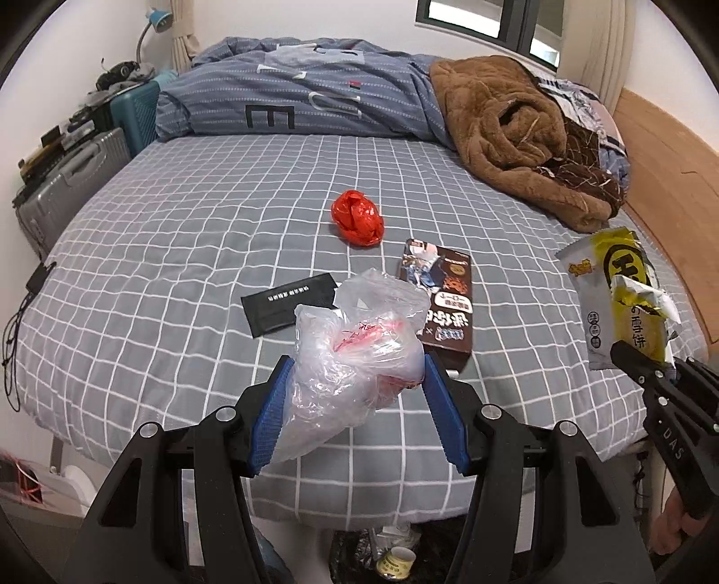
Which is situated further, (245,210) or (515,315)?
(245,210)

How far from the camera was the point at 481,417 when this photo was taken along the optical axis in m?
0.071

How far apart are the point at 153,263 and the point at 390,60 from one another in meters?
0.869

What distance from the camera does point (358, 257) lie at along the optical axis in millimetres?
390

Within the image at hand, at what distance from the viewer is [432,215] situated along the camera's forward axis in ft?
1.603

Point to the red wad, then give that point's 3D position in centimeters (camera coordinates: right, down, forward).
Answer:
(358, 217), at (0.2, -10.8, 37.1)

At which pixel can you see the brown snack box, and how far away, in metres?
[445, 301], 0.292 metres

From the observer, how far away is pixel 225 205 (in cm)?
44.8

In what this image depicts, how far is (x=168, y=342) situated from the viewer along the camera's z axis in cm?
27.0

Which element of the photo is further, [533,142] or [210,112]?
[210,112]

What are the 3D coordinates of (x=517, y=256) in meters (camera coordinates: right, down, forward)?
(0.290, -0.069, 0.437)

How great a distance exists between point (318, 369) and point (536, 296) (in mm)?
411

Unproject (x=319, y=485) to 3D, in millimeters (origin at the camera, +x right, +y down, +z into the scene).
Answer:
(-35, 175, 208)

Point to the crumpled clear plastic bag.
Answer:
(355, 346)

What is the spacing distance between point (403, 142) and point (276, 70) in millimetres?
463

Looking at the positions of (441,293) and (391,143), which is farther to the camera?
(391,143)

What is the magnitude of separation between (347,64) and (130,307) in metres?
0.847

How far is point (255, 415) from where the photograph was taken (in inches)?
2.94

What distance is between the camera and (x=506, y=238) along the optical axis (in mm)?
468

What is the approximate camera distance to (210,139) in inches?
27.35

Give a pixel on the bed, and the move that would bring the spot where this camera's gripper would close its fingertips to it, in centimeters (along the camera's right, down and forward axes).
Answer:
(180, 216), offset (-32.8, -18.1, 29.2)

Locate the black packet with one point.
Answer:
[288,303]
